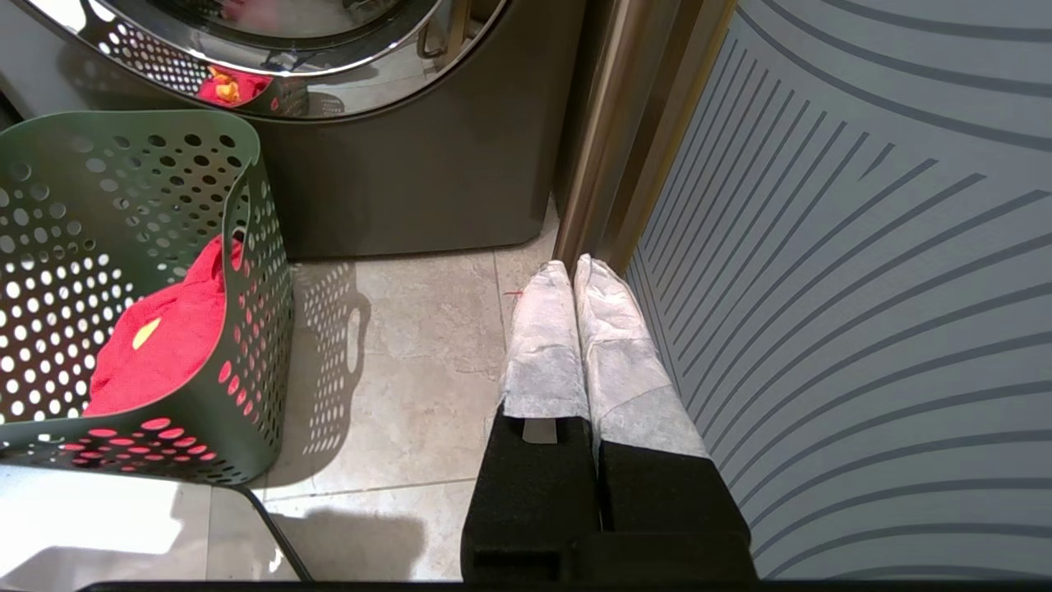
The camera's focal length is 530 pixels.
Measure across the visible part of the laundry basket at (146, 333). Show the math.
Actual size ≈ 40.3 cm
Edge pixels: (146, 112), (146, 474)
Apparent size = 474 − 112 = 362 px
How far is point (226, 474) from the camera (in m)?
0.600
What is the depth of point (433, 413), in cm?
75.9
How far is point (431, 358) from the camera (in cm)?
80.8
